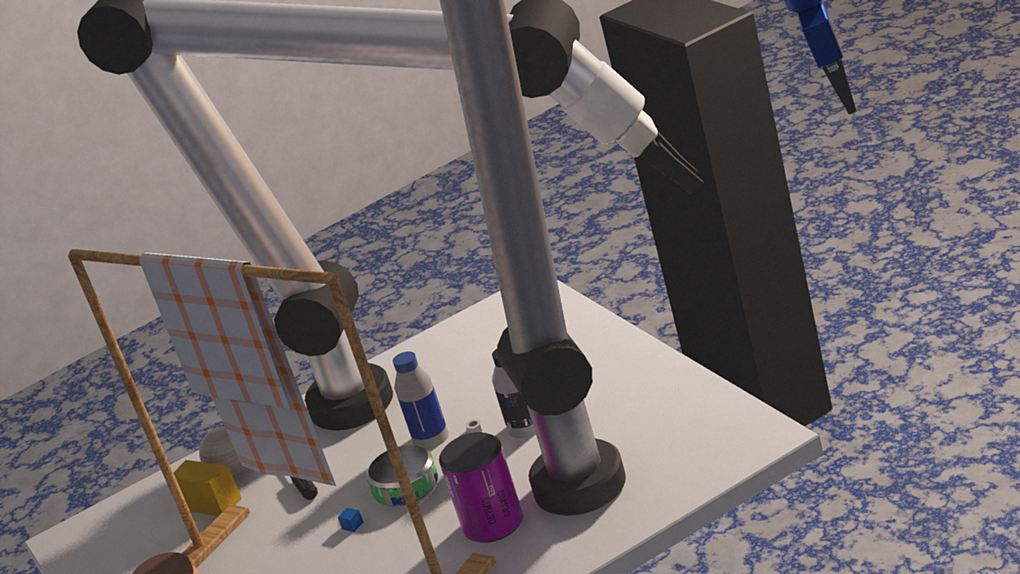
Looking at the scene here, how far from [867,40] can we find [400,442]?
3.32 meters

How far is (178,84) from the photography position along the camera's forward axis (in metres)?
2.12

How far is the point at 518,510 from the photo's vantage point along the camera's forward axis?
202.7 cm

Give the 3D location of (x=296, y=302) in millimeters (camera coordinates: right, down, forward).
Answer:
(-271, 20, 2227)

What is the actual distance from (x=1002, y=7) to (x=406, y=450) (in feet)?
11.59

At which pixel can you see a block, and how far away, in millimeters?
[206,486], 2188 millimeters

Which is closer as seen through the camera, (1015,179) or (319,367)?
(319,367)

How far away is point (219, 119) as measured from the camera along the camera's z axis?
216.2 centimetres

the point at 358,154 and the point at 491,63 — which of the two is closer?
the point at 491,63

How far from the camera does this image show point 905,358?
147.49 inches

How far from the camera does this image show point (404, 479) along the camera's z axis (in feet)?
6.07

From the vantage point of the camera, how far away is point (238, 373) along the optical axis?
74.33 inches

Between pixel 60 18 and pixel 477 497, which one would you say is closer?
pixel 477 497

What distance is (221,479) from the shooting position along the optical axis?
219.8 centimetres

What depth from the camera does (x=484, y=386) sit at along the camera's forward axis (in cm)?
231.9

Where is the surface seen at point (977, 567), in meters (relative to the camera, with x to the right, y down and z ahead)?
(0.837, 0.502, 3.133)

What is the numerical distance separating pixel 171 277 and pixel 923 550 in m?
1.82

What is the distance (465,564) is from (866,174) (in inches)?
108.66
